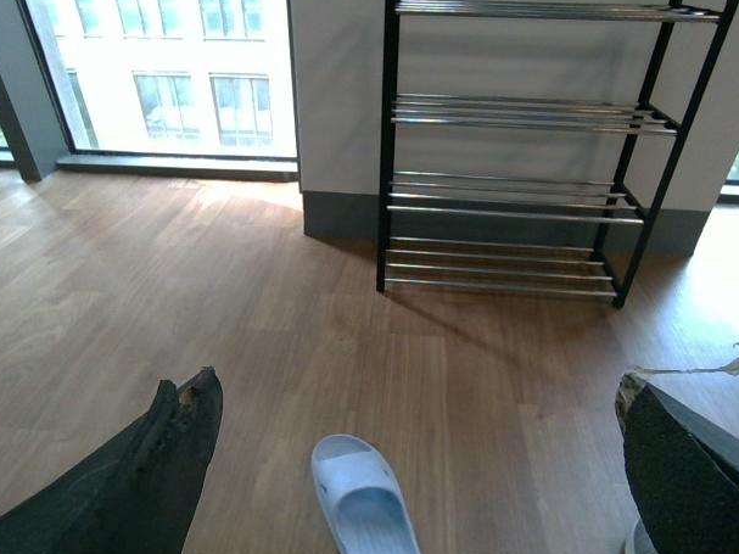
**Tell me how far into the scene the point at (330, 339) sits, measured from the camera.**
872 millimetres.

**Quick one: the point at (116, 443) or the point at (550, 307), which is farther out from the camera?**
The point at (550, 307).

**Tell me how far into the scene the point at (188, 458) sits, measured from the camera.**
84 millimetres.

**I'm trying to figure out if the point at (716, 14) or the point at (689, 488) is closer to the camera. Which?**
The point at (689, 488).

